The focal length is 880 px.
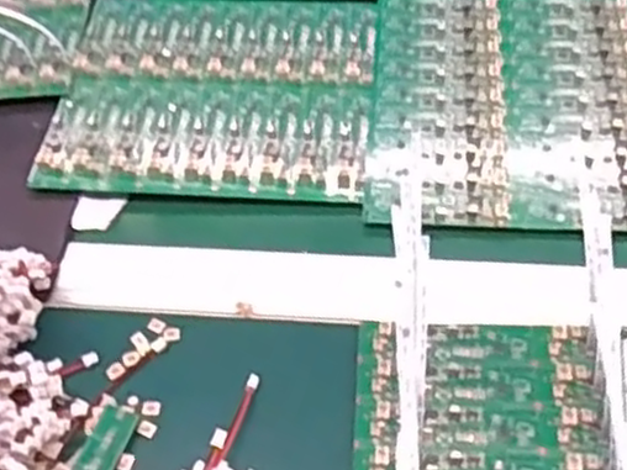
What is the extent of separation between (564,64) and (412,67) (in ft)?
0.305

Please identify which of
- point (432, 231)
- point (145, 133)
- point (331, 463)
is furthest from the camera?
point (145, 133)

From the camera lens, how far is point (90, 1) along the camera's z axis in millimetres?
607

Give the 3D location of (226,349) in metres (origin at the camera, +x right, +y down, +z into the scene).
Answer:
(-0.044, 0.058, 0.444)

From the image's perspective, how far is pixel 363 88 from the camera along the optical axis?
542 millimetres

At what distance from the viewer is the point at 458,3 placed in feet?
1.910

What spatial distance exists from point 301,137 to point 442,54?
0.110 metres

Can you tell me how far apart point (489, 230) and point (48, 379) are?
0.241 meters

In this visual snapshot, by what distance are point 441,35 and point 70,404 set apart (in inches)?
12.69

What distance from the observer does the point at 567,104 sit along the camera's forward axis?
0.522 metres

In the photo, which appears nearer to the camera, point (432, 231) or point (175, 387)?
point (175, 387)

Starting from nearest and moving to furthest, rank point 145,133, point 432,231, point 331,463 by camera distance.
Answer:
point 331,463
point 432,231
point 145,133

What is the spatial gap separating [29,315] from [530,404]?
0.253m

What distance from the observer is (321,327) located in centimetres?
44.6

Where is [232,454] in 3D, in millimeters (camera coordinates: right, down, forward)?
(-38, 103, 412)

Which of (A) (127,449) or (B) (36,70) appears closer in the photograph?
(A) (127,449)

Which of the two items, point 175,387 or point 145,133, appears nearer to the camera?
point 175,387

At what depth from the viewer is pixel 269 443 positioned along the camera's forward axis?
0.415m

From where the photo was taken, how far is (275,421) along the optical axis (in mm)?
420

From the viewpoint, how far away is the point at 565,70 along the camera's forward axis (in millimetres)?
539

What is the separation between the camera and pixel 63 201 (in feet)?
1.659

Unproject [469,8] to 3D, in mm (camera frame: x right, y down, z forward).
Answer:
(103, -150, 578)

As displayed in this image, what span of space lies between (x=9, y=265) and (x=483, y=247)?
0.815 feet
